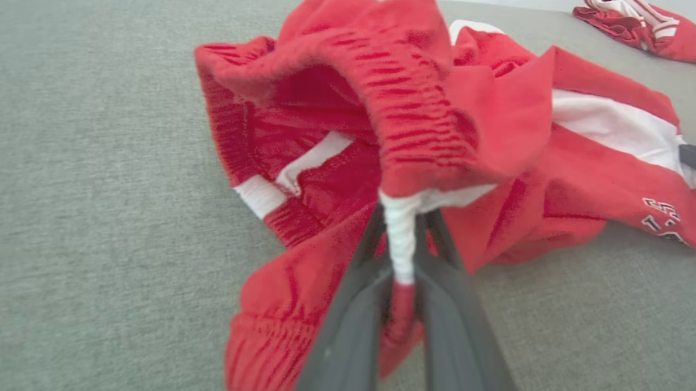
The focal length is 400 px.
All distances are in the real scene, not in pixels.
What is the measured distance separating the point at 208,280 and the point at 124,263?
32 millimetres

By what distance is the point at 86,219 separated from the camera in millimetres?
170

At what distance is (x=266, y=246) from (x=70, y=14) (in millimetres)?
240

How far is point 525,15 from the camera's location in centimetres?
46.9

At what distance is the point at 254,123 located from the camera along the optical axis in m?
0.18

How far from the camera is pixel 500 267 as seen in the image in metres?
0.18

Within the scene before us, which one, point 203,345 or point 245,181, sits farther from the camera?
point 245,181

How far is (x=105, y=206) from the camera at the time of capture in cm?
17.5

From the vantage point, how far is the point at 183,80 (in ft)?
0.78

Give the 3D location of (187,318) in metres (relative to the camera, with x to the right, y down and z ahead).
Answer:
(-0.058, 0.045, 0.150)

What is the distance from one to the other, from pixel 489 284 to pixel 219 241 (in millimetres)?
119

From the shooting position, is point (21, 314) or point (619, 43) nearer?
point (21, 314)

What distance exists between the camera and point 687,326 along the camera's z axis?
0.17 meters

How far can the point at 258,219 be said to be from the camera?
7.05 inches

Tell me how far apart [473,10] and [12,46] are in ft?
1.38

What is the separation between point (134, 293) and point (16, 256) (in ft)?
0.15

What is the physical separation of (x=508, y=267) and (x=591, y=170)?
2.81 inches

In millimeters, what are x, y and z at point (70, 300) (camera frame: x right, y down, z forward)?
(-98, 37, 150)

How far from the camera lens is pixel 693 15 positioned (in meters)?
0.79

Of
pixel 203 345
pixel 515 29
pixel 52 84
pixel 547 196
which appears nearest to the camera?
pixel 203 345

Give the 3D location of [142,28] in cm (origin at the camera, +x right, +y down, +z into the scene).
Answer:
(-13.6, -11.2, 27.8)

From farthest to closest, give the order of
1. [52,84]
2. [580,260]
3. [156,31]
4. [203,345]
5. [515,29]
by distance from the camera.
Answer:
[515,29] > [156,31] > [52,84] > [580,260] > [203,345]

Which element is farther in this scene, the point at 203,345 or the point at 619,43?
the point at 619,43
